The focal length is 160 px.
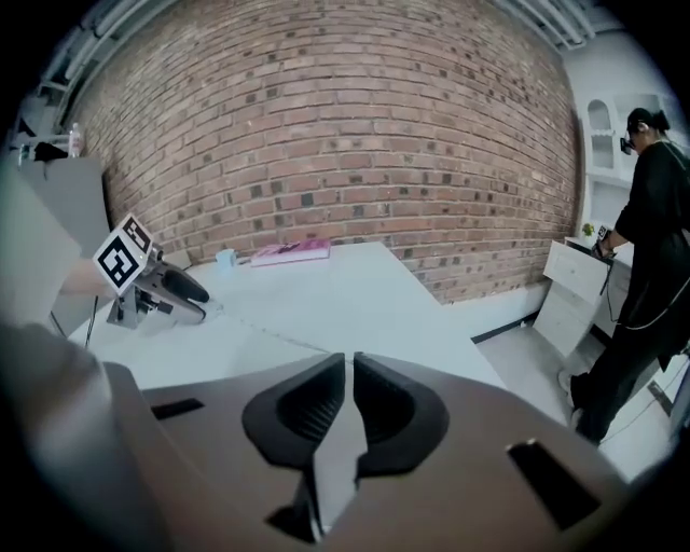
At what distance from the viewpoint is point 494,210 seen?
599mm

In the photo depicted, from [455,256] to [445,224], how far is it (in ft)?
0.55

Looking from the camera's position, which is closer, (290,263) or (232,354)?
(232,354)

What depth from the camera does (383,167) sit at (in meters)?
0.51

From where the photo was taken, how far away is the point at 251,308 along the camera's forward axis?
0.862 feet

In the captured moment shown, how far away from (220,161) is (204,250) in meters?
0.37

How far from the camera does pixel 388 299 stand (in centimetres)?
25.8

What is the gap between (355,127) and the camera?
0.44 m

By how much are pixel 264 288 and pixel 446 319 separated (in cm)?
34.2

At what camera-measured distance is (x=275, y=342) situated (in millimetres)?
191

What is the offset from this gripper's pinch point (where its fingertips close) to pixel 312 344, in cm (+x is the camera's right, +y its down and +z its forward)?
(-3.8, 3.3, 8.0)

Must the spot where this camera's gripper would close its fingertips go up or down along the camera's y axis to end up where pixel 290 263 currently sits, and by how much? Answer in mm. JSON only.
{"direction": "up", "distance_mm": 83}

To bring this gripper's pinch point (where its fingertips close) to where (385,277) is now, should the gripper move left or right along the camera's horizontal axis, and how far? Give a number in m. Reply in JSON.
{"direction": "right", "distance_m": 0.081}

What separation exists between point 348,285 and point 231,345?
21.9 centimetres

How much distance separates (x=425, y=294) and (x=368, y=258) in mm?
207

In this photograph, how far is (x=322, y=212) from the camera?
0.56 metres

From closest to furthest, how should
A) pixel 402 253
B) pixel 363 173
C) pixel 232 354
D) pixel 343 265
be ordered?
pixel 232 354 → pixel 343 265 → pixel 363 173 → pixel 402 253

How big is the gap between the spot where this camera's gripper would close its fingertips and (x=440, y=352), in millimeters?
123

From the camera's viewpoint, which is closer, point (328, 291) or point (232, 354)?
point (232, 354)

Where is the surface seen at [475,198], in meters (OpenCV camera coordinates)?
(0.556, -0.329, 0.571)

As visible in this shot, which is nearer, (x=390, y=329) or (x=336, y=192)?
(x=390, y=329)

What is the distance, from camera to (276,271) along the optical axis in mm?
411

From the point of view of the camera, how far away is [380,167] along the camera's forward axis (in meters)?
0.51

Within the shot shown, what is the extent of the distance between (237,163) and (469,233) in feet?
3.23

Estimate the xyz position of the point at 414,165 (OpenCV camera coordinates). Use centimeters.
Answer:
(23.8, -39.5, 50.7)

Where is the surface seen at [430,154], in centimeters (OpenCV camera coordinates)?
(30.5, -44.5, 49.1)

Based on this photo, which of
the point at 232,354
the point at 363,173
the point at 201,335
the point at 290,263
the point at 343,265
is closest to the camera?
the point at 232,354
